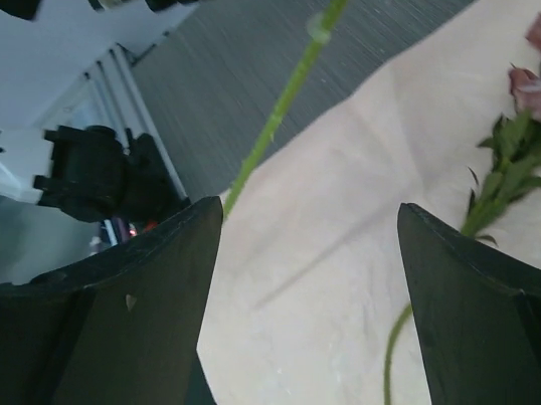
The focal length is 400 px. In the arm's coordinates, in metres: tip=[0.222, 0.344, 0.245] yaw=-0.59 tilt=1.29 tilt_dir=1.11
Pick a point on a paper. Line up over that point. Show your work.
Paper: pixel (308, 296)
Spot straight below the gripper: (416, 273)
Offset right in the image ≈ -0.105 m
Offset up in the image ≈ -0.017 m
Image right, in the arm's axes = (cos(yaw), sin(yaw)) = (cos(-0.59), sin(-0.59)) = (0.831, -0.556)
Image up, in the arm's axes = (-sin(yaw), cos(yaw)) = (0.556, 0.831)
Move = offset right × image right + offset up × image up = -0.105 × (0.831, -0.556) + (-0.017) × (0.556, 0.831) = (-0.097, 0.044) m
Goal = tip + move = (0.222, 0.344) + (-0.097, 0.044) = (0.125, 0.388) m
Distance to move = √((-0.097)² + 0.044²) = 0.107 m
Lined up to begin with (within 0.02 m)? 0.107 ≥ 0.02, so no
